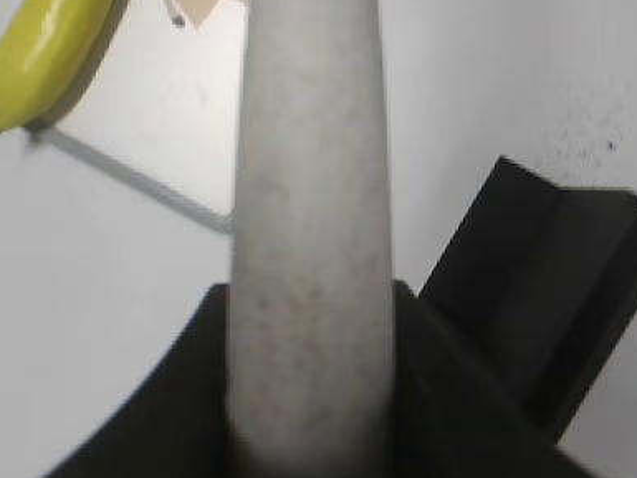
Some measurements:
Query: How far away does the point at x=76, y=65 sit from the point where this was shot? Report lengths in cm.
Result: Roughly 38.0 centimeters.
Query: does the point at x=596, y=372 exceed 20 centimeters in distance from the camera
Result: yep
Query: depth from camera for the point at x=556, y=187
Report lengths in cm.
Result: 35.4 centimeters or so.
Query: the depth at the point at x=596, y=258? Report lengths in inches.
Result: Roughly 10.6 inches from the viewpoint.
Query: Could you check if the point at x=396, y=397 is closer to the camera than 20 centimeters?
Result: yep
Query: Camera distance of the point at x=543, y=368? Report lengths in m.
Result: The camera is 0.265 meters from the point at x=543, y=368.
